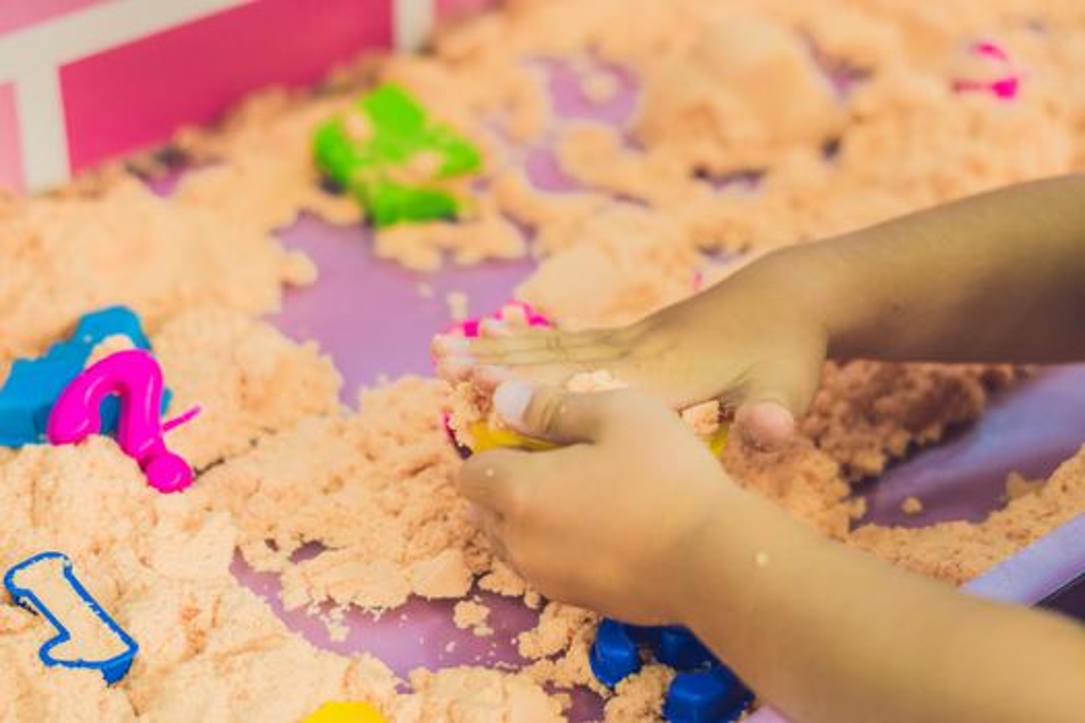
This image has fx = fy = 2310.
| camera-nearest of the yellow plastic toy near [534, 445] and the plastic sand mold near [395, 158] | The yellow plastic toy. |
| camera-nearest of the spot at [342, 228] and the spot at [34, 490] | The spot at [34, 490]. |
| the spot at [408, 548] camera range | 27.4 inches. |
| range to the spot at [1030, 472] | 29.2 inches. |
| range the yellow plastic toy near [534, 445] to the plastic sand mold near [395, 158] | 8.6 inches. |
